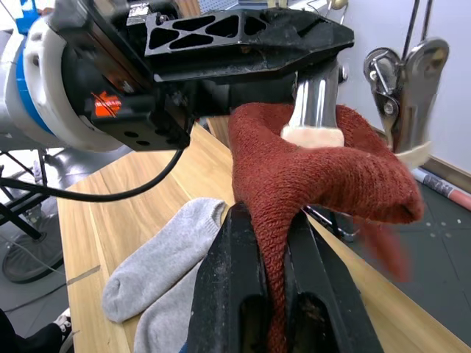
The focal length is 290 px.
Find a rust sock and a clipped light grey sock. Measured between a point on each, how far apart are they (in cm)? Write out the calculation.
Rust sock: at (357, 179), depth ~ 7.4 cm
Clipped light grey sock: at (159, 264), depth ~ 32.7 cm
Offset across the image ~ 15.6 cm
Depth offset = 32.7 - 7.4 = 25.3 cm
Distance = sqrt(offset across the image**2 + depth offset**2) = sqrt(15.6**2 + 25.3**2) = 29.7 cm
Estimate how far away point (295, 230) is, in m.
0.07
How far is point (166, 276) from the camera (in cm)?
31.0
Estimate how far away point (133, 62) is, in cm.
10.6
